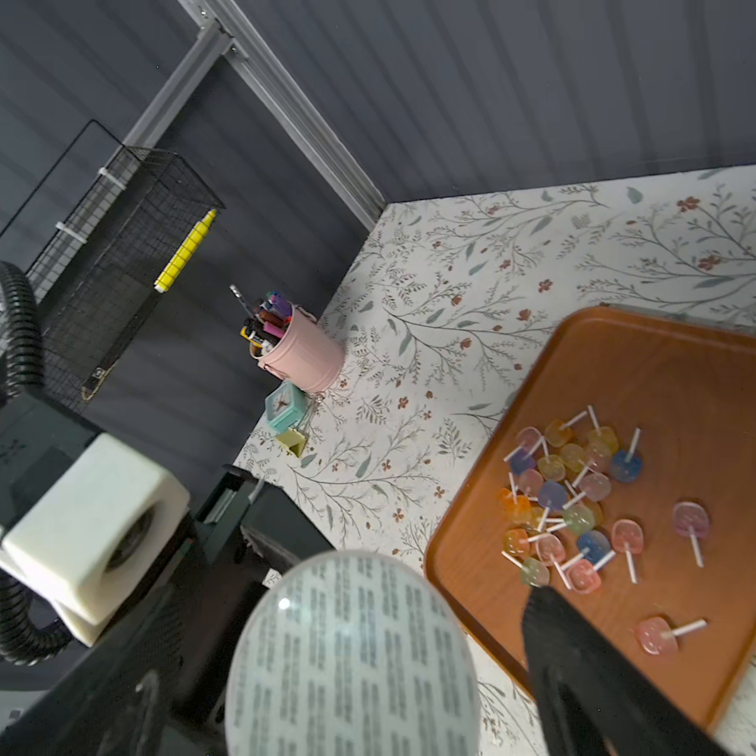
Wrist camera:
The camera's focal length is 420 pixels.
Teleop check — nudging the hand 12 cm forward, would it still be short of the brown tray at <752, 411>? (Y/N)
=> Y
sideways offset the brown tray at <752, 411> vs gripper
Roughly is fine.
=> Right: 29 cm
